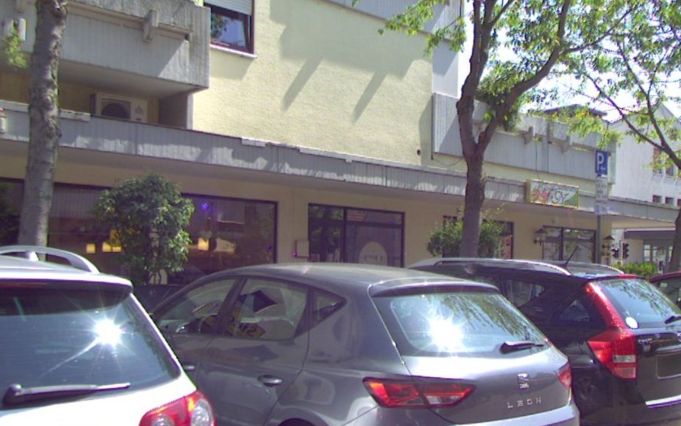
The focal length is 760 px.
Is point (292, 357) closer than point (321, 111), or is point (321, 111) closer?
point (292, 357)

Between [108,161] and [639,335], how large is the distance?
926 centimetres

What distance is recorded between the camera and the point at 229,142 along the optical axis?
12119 mm

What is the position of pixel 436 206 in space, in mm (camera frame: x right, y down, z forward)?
(2314, -125, 18434)

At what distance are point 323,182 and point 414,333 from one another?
11.3 meters

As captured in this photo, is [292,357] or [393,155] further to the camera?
[393,155]

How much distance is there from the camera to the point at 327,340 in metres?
3.93

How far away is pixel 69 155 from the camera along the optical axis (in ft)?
38.7

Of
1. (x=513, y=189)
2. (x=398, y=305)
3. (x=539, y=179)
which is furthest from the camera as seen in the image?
(x=539, y=179)

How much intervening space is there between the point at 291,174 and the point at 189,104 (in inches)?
83.8

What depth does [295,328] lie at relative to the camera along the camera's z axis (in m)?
4.42

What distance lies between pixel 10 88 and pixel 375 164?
6.33m

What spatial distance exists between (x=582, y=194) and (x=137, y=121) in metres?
11.3

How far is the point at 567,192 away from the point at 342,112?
5.85m

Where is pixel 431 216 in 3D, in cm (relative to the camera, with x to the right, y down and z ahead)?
(219, 9, 1828)

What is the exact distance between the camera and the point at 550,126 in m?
21.5

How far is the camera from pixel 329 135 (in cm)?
1627

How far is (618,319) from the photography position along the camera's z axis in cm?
551

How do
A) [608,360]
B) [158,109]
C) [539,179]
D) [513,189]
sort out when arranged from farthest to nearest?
[539,179] > [513,189] > [158,109] > [608,360]

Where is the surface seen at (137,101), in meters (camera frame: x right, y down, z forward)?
(-3.34, -1.75, 12.56)

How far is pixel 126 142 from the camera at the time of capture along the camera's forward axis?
10964 millimetres

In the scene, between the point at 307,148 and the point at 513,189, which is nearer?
the point at 307,148

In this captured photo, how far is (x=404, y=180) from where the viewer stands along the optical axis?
1471 centimetres
